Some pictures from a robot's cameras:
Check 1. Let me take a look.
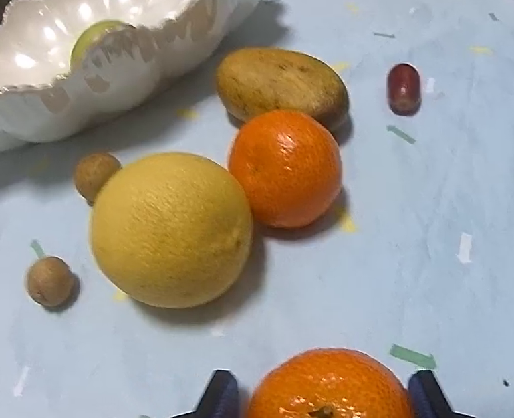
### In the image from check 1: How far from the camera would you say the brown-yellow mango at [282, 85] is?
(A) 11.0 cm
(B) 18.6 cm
B

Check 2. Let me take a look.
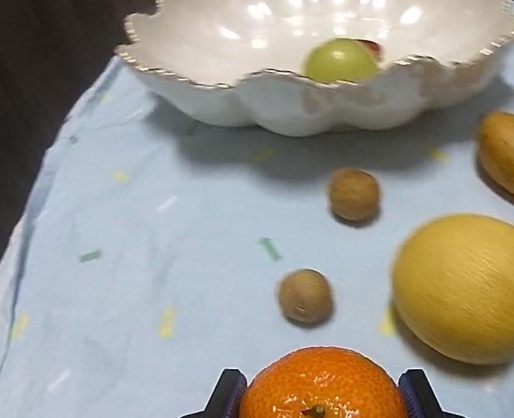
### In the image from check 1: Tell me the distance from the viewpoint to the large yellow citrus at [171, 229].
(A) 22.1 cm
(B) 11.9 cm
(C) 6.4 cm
B

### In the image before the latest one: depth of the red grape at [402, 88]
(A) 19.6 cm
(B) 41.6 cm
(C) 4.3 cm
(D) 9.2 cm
A

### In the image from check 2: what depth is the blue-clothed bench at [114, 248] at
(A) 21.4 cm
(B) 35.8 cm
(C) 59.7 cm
A

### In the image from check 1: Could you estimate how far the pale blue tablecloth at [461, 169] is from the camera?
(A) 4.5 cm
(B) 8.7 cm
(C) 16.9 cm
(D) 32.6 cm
C

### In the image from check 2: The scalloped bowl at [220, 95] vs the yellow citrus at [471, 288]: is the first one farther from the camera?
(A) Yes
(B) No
A

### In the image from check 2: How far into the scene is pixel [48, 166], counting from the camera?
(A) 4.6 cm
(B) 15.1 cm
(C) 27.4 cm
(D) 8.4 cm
C

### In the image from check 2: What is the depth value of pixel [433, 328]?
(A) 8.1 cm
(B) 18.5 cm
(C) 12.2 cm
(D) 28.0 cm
C

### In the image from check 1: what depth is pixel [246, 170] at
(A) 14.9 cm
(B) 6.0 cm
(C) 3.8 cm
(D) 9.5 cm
A

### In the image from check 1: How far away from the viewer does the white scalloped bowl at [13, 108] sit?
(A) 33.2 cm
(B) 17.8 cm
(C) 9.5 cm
B

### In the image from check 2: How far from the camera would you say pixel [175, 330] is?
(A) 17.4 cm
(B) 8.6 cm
A

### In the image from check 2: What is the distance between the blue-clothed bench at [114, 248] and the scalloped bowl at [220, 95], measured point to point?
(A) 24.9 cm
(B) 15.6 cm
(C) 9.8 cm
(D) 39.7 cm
C

